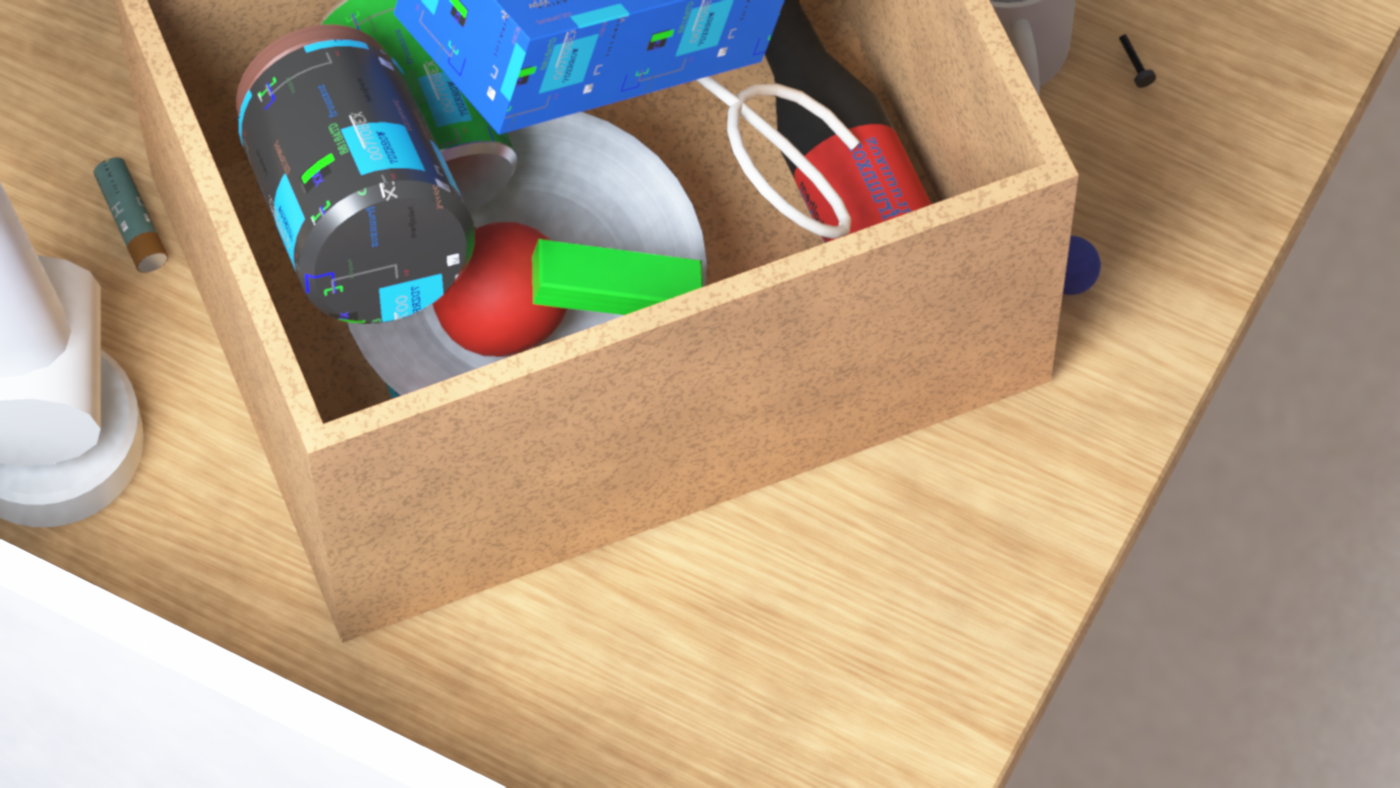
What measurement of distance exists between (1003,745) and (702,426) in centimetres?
22.6

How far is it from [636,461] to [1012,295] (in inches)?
8.20

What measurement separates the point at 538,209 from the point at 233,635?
10.75 inches

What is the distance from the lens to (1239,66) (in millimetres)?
2570

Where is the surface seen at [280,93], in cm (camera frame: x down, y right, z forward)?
(-14.7, -20.6, 229.2)

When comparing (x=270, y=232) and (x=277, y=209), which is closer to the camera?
(x=277, y=209)

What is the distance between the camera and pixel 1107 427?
2.47 metres

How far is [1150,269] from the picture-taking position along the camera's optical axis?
8.243 feet

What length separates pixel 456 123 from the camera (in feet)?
7.76

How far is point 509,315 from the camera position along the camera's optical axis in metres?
2.36

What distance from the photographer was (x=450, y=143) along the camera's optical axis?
2358mm

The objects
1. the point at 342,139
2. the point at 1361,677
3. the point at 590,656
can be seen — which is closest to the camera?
the point at 342,139

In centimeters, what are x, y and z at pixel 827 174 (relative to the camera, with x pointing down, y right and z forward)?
(-11.6, 6.7, 247.3)

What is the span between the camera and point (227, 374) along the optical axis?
248.6 cm

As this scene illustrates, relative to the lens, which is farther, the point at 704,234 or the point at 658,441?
the point at 704,234

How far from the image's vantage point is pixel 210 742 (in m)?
2.27

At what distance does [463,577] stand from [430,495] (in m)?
0.11
